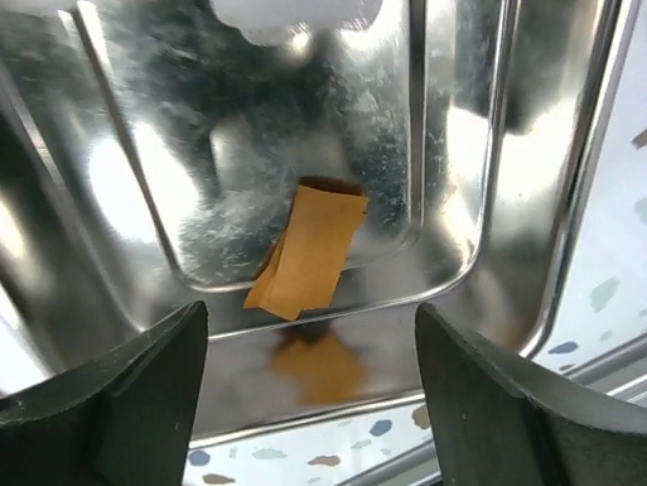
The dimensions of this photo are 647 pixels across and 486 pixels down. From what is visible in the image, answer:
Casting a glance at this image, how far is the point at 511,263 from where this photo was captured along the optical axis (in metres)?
0.176

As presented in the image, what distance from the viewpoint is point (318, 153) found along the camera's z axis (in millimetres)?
161

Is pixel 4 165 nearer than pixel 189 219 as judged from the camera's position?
Yes

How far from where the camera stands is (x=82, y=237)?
0.163 metres

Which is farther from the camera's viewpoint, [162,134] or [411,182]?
[411,182]

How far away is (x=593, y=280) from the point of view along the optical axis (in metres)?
0.223

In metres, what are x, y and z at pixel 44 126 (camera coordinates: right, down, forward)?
(-0.080, -0.033, 0.141)

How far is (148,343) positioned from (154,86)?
0.242 feet

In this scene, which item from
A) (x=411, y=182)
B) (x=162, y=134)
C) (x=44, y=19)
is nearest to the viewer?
(x=44, y=19)

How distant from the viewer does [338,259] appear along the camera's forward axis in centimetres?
18.4

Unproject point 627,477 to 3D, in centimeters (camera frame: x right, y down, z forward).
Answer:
(3.2, 2.5, 5.1)

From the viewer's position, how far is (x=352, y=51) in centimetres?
14.3

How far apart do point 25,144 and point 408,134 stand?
115mm

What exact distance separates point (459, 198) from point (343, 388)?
0.082 m

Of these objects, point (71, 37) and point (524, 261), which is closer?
point (71, 37)

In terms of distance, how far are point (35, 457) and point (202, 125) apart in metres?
0.109

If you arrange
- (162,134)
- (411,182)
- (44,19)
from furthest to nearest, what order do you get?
(411,182) > (162,134) > (44,19)

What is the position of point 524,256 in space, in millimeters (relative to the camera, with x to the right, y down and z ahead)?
(67, 5, 166)

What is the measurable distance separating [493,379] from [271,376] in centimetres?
11.8

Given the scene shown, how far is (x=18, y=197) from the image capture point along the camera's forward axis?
0.438ft

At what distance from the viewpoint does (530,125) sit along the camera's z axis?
0.157 m

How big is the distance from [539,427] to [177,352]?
0.079 meters

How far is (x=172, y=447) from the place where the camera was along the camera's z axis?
0.110 meters
